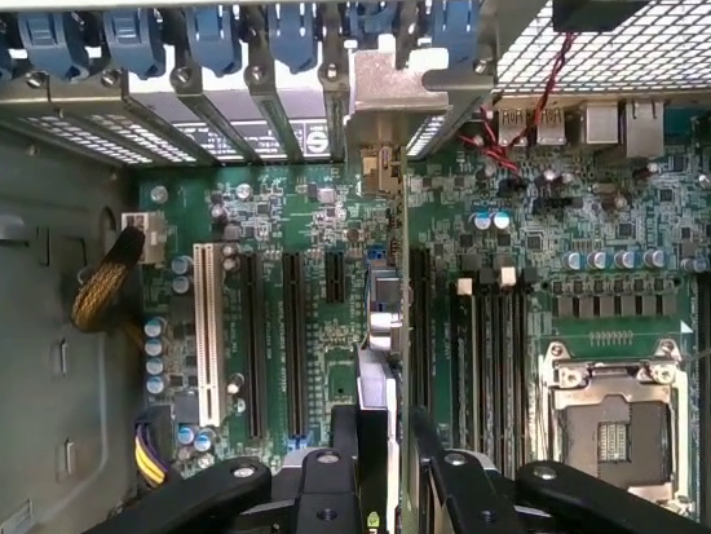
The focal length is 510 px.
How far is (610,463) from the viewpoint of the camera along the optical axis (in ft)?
0.830

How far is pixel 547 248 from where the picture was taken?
0.251 meters

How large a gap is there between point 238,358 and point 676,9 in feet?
0.703

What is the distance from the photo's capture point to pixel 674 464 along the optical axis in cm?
25.3

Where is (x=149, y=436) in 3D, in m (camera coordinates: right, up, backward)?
(-0.090, -0.074, -0.221)

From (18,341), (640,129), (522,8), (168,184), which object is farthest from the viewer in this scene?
(168,184)

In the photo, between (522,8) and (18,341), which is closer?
(522,8)

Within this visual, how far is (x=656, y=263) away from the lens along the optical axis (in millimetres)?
245

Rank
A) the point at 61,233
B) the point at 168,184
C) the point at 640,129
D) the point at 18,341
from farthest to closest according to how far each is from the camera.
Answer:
the point at 168,184 > the point at 640,129 > the point at 61,233 > the point at 18,341

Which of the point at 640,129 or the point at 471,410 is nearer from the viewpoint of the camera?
the point at 640,129

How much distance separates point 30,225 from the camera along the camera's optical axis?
172 mm

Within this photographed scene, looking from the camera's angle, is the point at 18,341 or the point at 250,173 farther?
the point at 250,173

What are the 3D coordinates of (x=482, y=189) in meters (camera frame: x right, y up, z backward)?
(0.061, 0.038, -0.248)

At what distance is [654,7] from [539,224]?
0.121 meters

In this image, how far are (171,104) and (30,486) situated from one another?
0.447ft

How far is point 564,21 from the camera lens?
0.117m

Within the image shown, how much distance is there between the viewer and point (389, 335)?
168 millimetres

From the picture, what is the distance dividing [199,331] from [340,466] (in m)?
0.139

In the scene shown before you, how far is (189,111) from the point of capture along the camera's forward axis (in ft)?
0.520

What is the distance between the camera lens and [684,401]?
0.254 m

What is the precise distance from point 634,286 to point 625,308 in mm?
13

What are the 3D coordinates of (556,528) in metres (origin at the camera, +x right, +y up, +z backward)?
(0.040, -0.052, -0.102)

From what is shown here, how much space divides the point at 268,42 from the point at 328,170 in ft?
0.387
